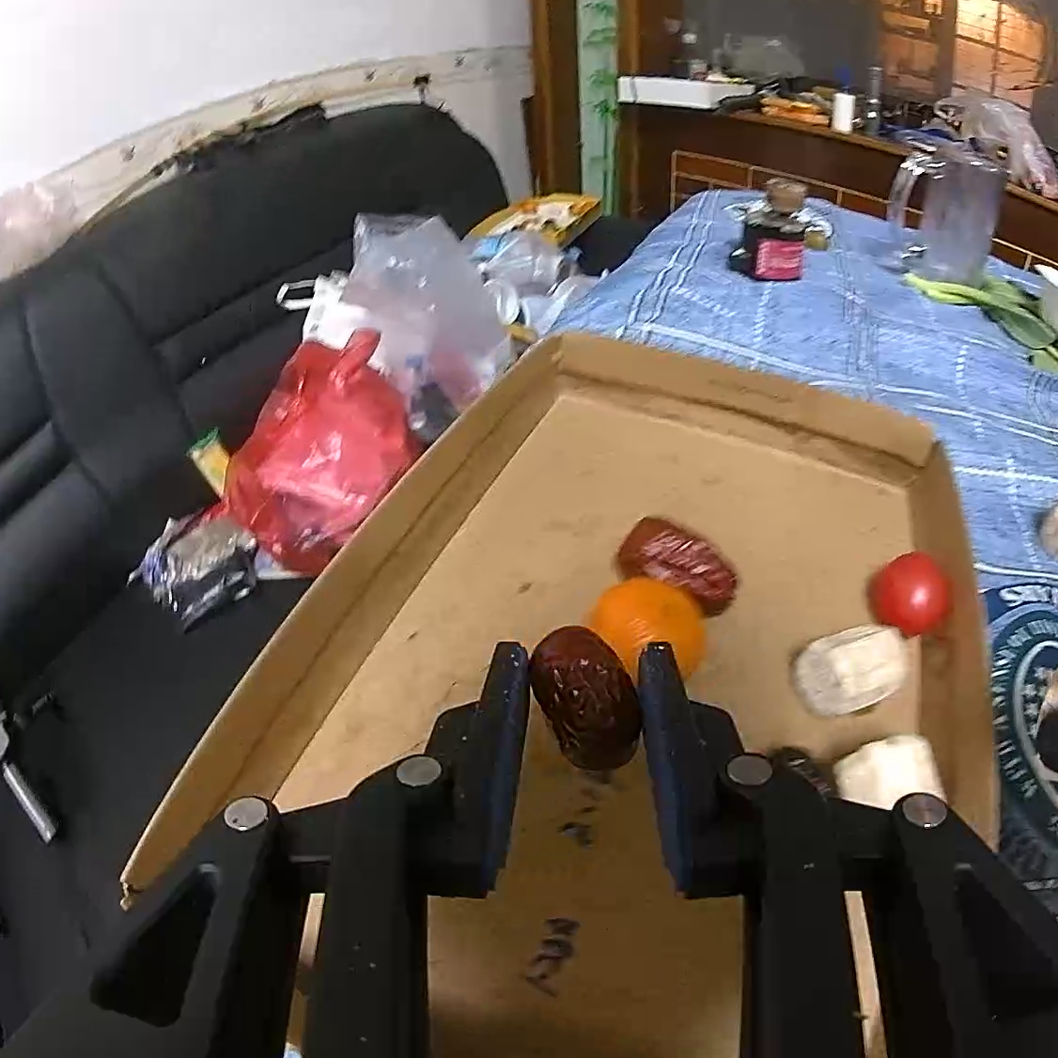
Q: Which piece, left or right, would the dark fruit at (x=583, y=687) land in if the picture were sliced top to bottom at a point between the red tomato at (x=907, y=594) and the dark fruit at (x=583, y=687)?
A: Left.
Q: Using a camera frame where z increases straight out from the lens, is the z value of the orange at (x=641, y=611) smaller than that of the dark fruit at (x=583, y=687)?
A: No.
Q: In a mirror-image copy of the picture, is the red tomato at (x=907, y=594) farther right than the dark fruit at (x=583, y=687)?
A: No.
